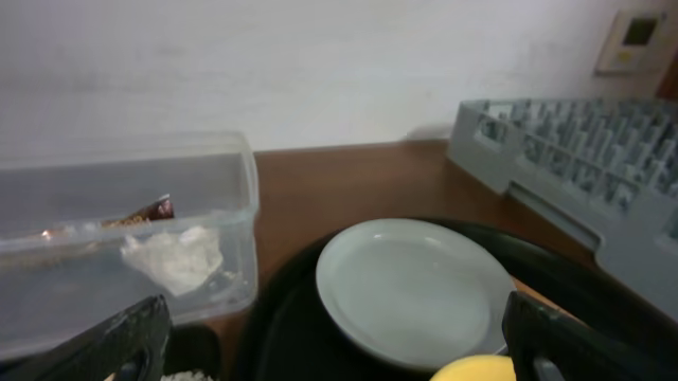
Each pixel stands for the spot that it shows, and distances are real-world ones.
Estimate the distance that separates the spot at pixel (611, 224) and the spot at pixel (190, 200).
493 millimetres

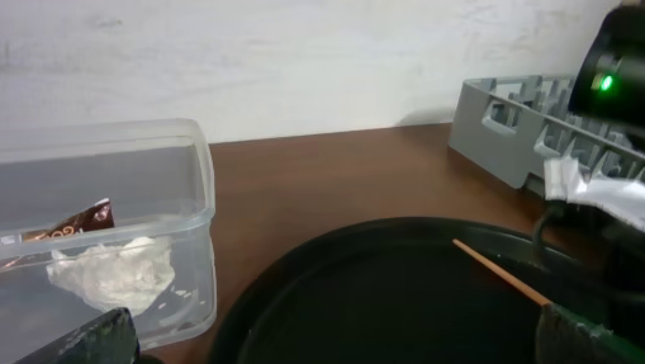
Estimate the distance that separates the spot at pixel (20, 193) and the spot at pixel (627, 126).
493 millimetres

